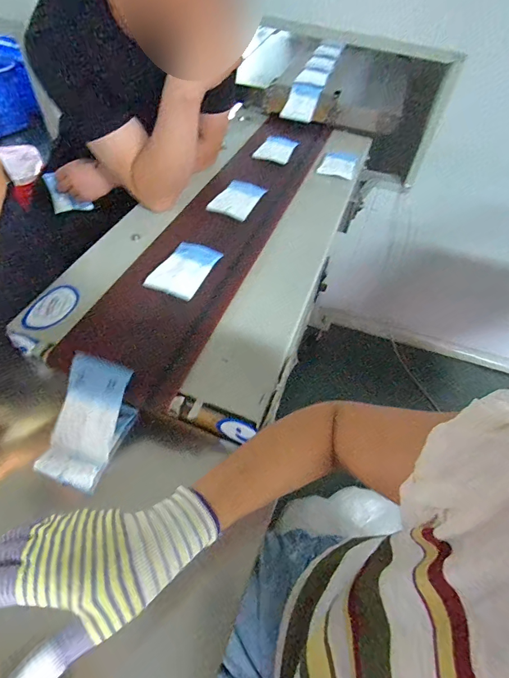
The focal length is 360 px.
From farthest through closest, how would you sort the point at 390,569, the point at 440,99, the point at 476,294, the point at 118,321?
the point at 476,294, the point at 440,99, the point at 118,321, the point at 390,569

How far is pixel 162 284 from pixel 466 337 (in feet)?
4.886

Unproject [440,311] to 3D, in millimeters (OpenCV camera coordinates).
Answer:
(793, -116, 1552)

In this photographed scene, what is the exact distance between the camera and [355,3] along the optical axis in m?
1.022

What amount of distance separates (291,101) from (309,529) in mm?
1085

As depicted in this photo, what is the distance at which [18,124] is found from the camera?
1.555 meters

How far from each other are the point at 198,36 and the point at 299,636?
90.1 centimetres

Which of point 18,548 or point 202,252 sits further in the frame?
point 202,252

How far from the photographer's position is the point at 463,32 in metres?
0.721

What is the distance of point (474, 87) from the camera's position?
77.9 centimetres

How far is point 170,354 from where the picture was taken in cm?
59.4

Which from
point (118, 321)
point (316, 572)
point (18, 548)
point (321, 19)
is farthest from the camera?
point (321, 19)

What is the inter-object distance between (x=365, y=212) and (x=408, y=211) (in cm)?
16.9

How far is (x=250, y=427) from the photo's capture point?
1.678 ft

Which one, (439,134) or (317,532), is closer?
(317,532)

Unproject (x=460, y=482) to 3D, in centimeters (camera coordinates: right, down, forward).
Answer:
(12.3, 8.5, 21.6)

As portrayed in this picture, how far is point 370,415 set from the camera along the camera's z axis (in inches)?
14.26

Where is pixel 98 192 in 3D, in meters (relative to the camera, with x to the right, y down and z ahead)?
(-0.332, -0.312, 0.771)

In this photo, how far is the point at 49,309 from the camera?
1.929ft

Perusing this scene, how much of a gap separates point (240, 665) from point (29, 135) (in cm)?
201.2

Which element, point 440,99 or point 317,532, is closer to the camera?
point 317,532

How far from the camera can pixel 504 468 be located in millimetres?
199

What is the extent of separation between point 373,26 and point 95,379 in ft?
3.988
